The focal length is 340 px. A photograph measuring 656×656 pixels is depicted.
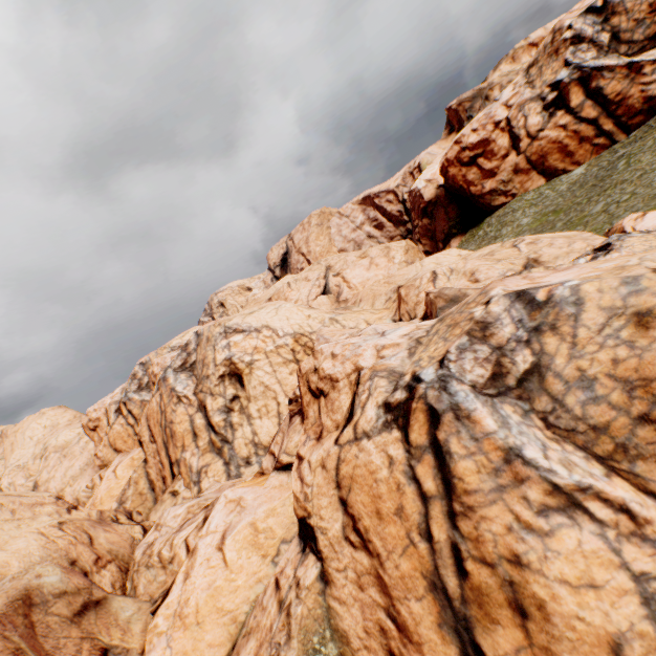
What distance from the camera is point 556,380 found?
6.88m

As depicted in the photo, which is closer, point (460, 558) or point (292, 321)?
point (460, 558)

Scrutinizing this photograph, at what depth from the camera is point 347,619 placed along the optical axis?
878 cm

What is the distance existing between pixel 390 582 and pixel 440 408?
14.7 ft

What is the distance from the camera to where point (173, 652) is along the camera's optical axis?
11133 mm

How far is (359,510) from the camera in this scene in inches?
345

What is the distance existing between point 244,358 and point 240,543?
14.7m

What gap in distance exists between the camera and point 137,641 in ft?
38.2

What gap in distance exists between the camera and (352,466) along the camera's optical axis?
358 inches

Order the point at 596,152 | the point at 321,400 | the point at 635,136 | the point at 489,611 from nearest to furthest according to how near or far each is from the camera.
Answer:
the point at 489,611
the point at 321,400
the point at 635,136
the point at 596,152

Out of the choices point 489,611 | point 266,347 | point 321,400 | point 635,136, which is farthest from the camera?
point 635,136

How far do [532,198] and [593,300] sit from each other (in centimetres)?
3803

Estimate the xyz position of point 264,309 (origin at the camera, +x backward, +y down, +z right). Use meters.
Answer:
(-29.31, -1.59, -5.56)

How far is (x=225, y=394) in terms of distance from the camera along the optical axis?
84.0 ft

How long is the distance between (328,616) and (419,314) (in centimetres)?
1744

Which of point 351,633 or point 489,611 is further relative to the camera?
point 351,633

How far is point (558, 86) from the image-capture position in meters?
35.4

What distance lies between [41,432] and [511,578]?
64661mm

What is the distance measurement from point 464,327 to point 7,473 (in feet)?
205

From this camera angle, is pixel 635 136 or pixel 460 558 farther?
pixel 635 136

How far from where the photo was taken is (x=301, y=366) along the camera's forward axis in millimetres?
13482

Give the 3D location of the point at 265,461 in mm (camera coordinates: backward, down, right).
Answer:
(-17919, 7177, -3357)

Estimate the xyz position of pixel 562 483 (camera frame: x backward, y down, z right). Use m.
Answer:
(-5.74, 2.67, 4.01)
